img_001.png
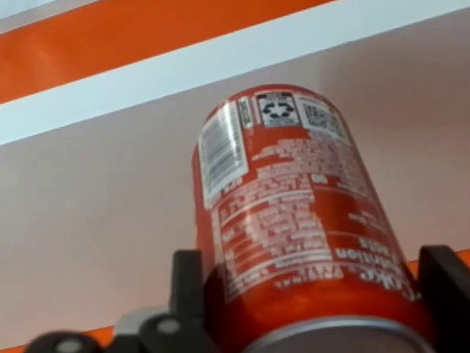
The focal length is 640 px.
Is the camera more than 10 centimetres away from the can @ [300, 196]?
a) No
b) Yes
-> b
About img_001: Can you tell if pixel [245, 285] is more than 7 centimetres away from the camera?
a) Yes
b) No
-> a
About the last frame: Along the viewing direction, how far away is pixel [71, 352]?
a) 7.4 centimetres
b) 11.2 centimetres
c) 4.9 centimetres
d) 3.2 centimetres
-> b
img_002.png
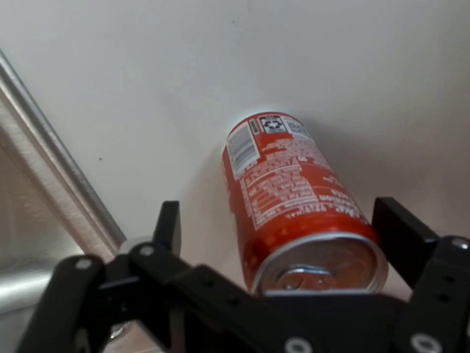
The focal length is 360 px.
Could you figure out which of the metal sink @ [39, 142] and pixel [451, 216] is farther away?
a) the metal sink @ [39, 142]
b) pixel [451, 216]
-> b
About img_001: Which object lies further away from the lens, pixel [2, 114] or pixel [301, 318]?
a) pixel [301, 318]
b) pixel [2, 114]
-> b
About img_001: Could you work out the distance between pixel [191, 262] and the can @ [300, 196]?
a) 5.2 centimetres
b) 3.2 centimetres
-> b
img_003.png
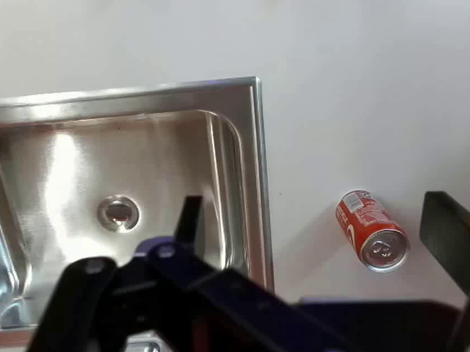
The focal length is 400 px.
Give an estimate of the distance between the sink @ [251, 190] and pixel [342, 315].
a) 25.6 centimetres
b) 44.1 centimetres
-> b
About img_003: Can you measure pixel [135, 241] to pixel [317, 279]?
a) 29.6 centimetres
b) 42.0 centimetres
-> a
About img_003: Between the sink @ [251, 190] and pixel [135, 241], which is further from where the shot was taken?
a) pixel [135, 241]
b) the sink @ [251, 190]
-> a
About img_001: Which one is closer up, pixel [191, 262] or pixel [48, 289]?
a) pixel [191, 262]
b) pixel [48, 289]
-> a
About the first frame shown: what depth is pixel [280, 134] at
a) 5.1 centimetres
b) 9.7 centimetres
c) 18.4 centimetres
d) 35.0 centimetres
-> c
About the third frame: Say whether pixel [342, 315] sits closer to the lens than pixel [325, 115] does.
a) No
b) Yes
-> b
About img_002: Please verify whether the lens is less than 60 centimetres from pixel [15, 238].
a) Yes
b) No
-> a
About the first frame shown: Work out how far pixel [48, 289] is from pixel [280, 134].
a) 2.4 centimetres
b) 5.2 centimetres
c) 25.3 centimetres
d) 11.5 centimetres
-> c
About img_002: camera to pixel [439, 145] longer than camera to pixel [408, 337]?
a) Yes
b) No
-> a
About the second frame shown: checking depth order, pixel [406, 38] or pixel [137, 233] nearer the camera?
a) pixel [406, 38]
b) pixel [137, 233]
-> a
